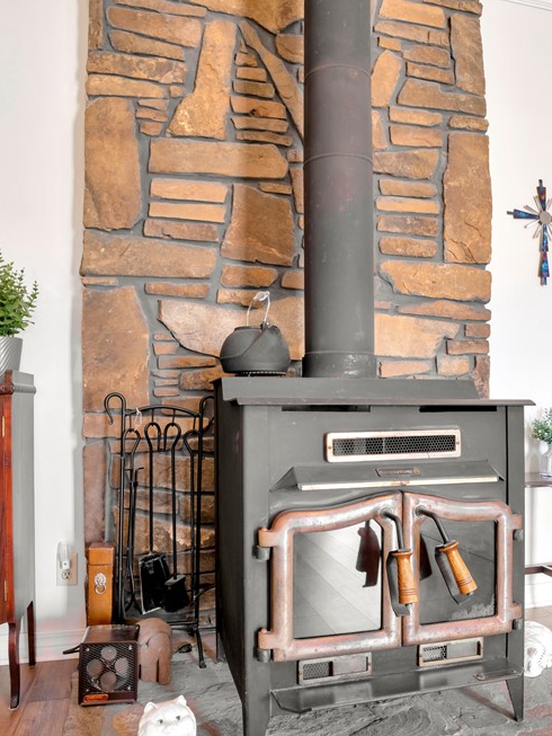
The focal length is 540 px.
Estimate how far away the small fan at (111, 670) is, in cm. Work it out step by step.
Opposite edges: (108, 625), (108, 703)
Actual size ~ 21.5 cm
Size in pixels = 703 - 625 = 78 px
Depth = focal length * actual size / size in pixels = 540 * 21.5 / 78 = 148.8 cm
